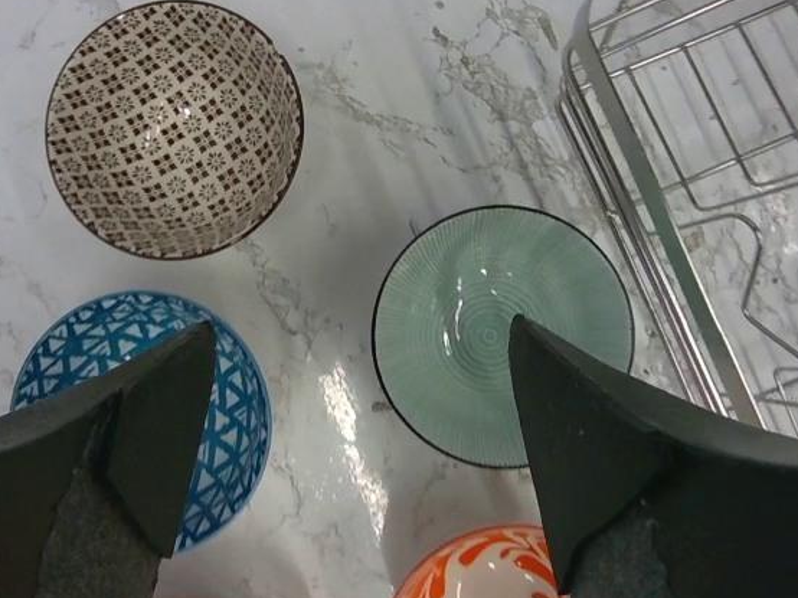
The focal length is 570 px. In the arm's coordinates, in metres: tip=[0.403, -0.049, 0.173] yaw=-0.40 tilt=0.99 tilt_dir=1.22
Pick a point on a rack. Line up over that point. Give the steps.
Rack: pixel (690, 101)
Going straight down, the gripper lands at: (384, 327)
Offset right in the image ≈ 0.165 m
Offset up in the image ≈ 0.121 m
Image right, in the arm's axes = (cos(yaw), sin(yaw)) = (cos(-0.40), sin(-0.40)) = (0.921, -0.389)
Image up, in the arm's axes = (-sin(yaw), cos(yaw)) = (0.389, 0.921)
Move = offset right · image right + offset up · image up = 0.165 · (0.921, -0.389) + 0.121 · (0.389, 0.921) = (0.199, 0.047) m
Goal = tip + move = (0.403, -0.049) + (0.199, 0.047) = (0.602, -0.002) m
Distance to move = √(0.199² + 0.047²) = 0.204 m
Lined up to begin with (within 0.02 m)? 0.204 ≥ 0.02, so no
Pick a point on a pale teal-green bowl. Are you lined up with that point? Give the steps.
Pale teal-green bowl: pixel (491, 264)
Going straight down, the gripper lands at: (384, 327)
Offset right in the image ≈ 0.055 m
Offset up in the image ≈ 0.032 m
Image right, in the arm's axes = (cos(yaw), sin(yaw)) = (cos(-0.40), sin(-0.40)) = (0.921, -0.389)
Image up, in the arm's axes = (-sin(yaw), cos(yaw)) = (0.389, 0.921)
Move = offset right · image right + offset up · image up = 0.055 · (0.921, -0.389) + 0.032 · (0.389, 0.921) = (0.063, 0.008) m
Goal = tip + move = (0.403, -0.049) + (0.063, 0.008) = (0.466, -0.041) m
Distance to move = √(0.063² + 0.008²) = 0.064 m
Lined up (within 0.02 m)? 0.064 ≥ 0.02, so no
